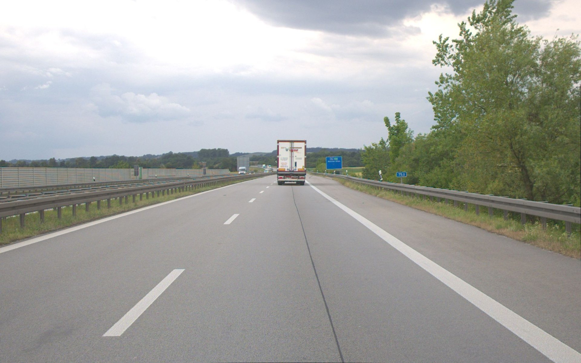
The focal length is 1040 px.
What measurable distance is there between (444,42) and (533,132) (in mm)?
13333

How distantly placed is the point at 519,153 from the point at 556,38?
5310 mm

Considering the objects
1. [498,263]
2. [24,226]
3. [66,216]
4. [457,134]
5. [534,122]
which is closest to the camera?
[498,263]

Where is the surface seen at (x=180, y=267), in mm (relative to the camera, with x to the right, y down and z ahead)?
(-1603, 1317, 15367)

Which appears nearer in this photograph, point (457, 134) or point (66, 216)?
point (66, 216)

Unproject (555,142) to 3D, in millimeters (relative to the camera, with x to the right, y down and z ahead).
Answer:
(9618, -1249, 37354)

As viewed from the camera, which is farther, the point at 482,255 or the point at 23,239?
the point at 23,239

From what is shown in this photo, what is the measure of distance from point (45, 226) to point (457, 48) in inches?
1172

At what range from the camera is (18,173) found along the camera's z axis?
78057 mm

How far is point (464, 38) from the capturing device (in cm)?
4857

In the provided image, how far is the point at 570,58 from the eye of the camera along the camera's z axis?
123 ft

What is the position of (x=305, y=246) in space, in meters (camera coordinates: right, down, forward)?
(0.31, 1.27, 19.24)

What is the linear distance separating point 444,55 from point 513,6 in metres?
3.94

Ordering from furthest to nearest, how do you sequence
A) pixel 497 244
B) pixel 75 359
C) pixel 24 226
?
1. pixel 24 226
2. pixel 497 244
3. pixel 75 359

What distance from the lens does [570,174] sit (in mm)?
36308

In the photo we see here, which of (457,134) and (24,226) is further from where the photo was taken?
(457,134)

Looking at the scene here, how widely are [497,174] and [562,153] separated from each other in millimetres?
2630

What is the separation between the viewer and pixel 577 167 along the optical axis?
3703 cm

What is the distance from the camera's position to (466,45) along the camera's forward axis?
4971 cm

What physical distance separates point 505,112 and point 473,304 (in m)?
28.4

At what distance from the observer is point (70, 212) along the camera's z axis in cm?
3126

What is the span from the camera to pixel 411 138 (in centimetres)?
7466

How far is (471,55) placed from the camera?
47.0 m
